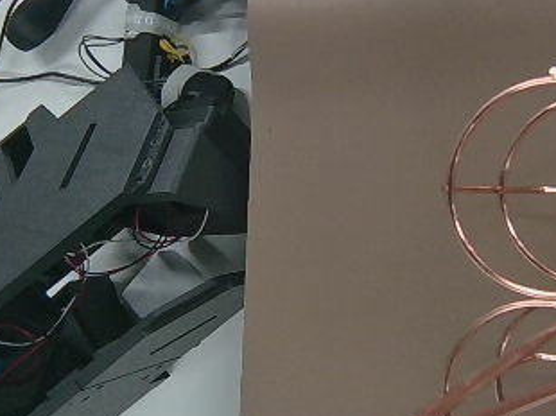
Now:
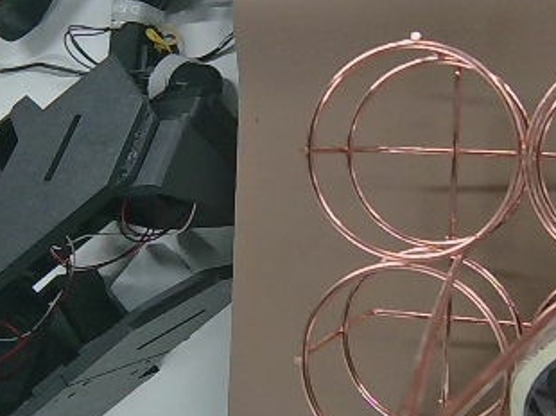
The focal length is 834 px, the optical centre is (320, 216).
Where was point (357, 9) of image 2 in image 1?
[369, 22]
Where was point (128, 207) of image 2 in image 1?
[141, 214]
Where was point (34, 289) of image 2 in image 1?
[48, 295]
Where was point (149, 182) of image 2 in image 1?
[164, 189]
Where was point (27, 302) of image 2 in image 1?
[41, 307]
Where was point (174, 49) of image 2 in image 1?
[187, 59]
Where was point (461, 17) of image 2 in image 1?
[471, 29]
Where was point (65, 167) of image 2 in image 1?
[81, 175]
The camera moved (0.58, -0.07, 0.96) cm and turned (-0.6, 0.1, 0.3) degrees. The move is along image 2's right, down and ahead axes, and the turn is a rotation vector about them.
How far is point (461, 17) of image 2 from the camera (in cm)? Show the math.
Match in image 1: (471, 29)
Lens distortion: small
Corrected for the turn = (471, 29) rotated by (0.6, -0.1, -0.3) degrees = (469, 19)
Disparity in x = 469 - 461 = 8 px, too small to triangulate
Depth by eye ~ 46.4 cm
